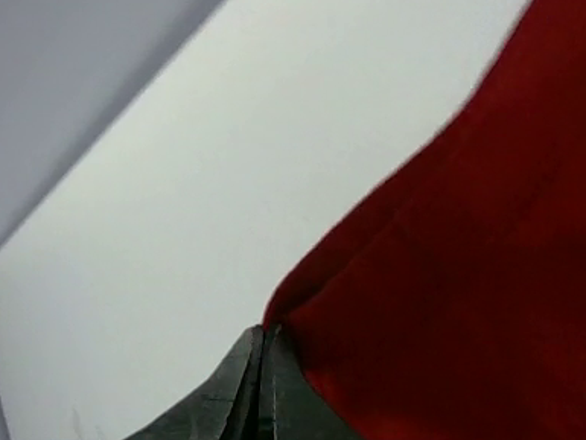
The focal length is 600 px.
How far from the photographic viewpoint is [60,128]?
348 millimetres

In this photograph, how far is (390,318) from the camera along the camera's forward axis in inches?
6.72

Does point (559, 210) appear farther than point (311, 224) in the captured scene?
No

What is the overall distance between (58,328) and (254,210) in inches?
10.27

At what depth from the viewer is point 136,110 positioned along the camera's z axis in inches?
11.44

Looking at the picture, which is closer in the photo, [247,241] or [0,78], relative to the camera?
[247,241]

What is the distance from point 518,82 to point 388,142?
1.69 inches

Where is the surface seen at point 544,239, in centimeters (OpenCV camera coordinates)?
(6.2, 0.5, 14.8)

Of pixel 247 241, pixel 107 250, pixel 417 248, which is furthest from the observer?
pixel 107 250

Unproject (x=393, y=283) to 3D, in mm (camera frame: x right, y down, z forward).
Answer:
(28, 18, 168)

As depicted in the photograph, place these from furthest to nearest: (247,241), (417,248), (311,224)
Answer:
1. (247,241)
2. (311,224)
3. (417,248)

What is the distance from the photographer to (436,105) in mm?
165

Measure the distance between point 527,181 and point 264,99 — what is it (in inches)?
4.05

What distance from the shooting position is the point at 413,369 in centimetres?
17.1

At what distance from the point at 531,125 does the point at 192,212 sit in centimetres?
15.8

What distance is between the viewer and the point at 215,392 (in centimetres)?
9.9

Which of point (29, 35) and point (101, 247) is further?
point (101, 247)

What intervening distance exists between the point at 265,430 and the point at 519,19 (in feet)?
0.38

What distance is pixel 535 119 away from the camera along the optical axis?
0.14 metres

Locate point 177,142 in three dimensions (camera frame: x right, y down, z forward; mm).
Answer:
(-51, -34, 267)

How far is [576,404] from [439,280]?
46 millimetres

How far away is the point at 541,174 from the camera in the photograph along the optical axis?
14.7 centimetres

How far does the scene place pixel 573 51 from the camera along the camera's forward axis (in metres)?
0.14
